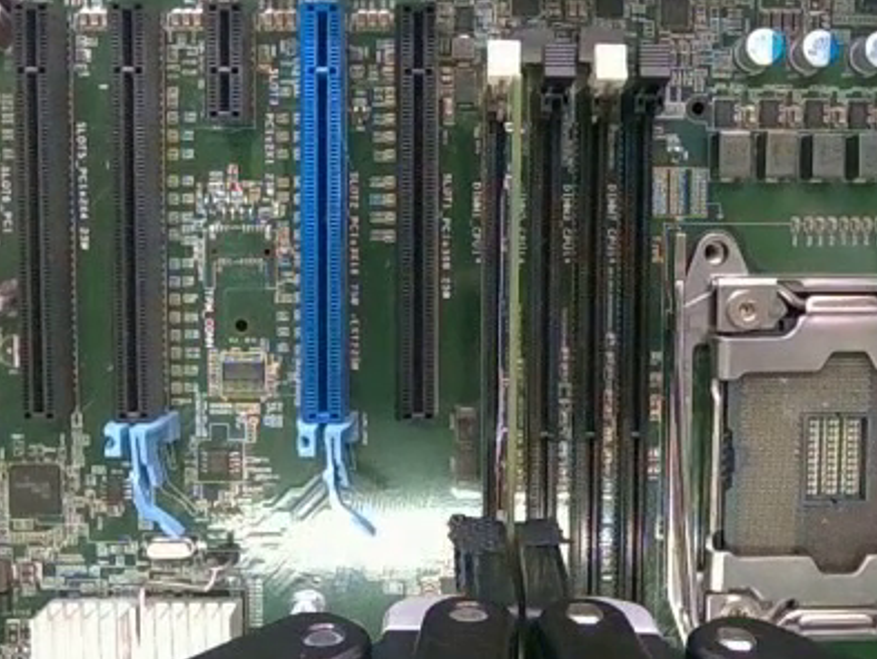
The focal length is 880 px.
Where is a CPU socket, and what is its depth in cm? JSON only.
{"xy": [838, 473], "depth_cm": 20.0}
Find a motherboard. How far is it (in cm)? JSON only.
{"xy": [566, 163], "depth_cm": 19.6}
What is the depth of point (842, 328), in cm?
19.3
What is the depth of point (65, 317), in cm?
19.3
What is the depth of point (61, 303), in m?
0.192
